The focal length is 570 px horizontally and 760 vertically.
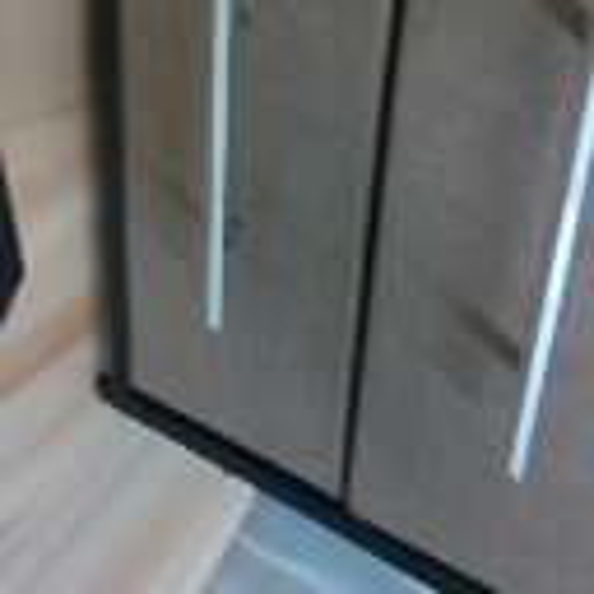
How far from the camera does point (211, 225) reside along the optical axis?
1.340 ft

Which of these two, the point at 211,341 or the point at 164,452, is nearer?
the point at 211,341

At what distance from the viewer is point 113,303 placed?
1.600 feet

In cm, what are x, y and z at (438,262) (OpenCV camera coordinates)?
(8.9, -1.6, 36.2)

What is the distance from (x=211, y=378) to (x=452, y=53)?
25.9cm

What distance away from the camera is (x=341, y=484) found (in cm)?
44.0

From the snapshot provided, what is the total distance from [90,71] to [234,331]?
187 mm

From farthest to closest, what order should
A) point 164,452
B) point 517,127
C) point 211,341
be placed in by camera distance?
point 164,452 > point 211,341 > point 517,127

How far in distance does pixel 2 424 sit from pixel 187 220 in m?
0.178

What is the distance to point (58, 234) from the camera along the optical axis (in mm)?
446

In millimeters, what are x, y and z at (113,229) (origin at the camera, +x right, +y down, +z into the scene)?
(-149, -40, 467)

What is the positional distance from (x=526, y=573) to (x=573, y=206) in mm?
193

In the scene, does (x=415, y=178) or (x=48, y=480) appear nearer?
(x=415, y=178)

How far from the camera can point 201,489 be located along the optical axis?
2.463ft

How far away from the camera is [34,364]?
44.7 centimetres

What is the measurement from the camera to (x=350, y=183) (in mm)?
373

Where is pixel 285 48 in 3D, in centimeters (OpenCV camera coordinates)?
(-0.8, -11.8, 36.6)

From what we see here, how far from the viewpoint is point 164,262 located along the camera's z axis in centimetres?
45.3

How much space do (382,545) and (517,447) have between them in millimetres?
125

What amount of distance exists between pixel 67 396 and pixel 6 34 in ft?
0.728

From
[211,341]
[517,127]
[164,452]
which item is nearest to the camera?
[517,127]

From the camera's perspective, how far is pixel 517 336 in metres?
0.354
